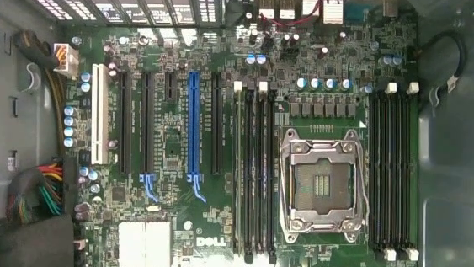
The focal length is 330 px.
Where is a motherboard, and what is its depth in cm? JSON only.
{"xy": [249, 147], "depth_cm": 29.9}
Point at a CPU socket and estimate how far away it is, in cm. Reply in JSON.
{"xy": [322, 185], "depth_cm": 29.9}
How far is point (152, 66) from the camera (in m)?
0.298
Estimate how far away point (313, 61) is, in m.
0.303
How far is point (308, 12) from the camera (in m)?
0.274
